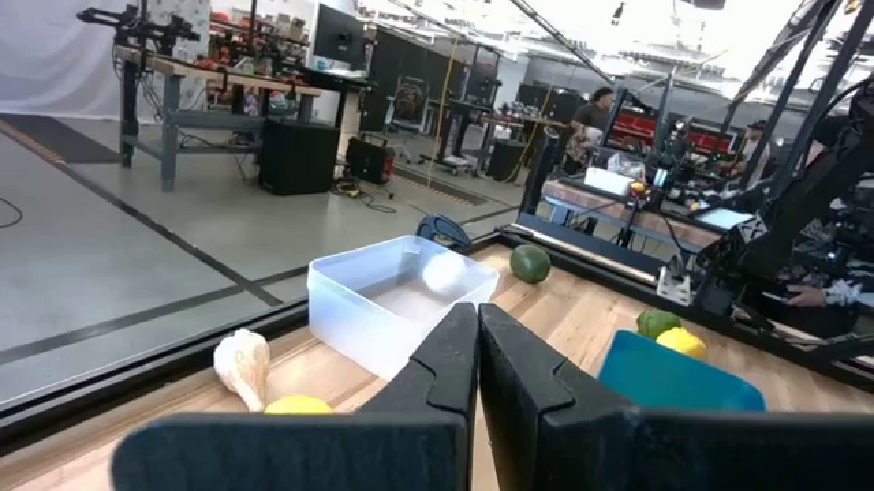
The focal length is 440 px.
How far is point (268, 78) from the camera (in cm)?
325.5
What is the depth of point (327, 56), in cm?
372.4
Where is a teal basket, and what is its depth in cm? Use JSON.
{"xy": [663, 379], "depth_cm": 42.0}
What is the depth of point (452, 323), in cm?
9.1
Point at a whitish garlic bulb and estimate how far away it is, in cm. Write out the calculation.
Position in the image: (241, 356)
Opposite edges: (237, 393), (245, 329)
Span in the image = sqrt((245 - 237)^2 + (393 - 329)^2) = 64 px
Real span: about 4.7 cm
Depth = focal length * real span / span in the image = 440 * 4.7 / 64 = 32.3 cm
